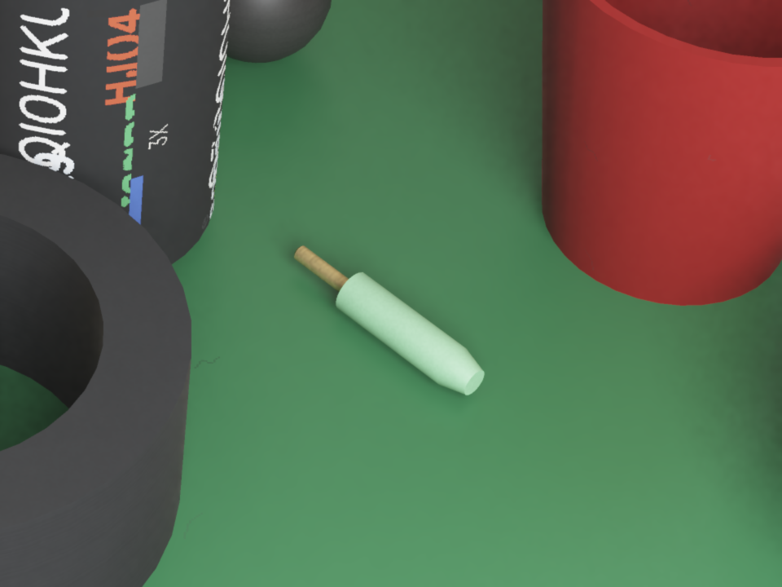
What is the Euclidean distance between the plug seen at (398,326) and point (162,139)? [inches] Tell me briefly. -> Roughly 2.9 in in a straight line.
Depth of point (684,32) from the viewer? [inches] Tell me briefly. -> Its depth is about 25.2 in.
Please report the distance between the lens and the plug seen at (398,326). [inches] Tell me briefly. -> The plug seen at (398,326) sits about 23.2 in away.
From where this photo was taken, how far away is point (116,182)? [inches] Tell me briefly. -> I'd estimate 22.4 in.
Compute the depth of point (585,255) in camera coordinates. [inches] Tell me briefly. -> Roughly 24.3 in from the viewpoint.
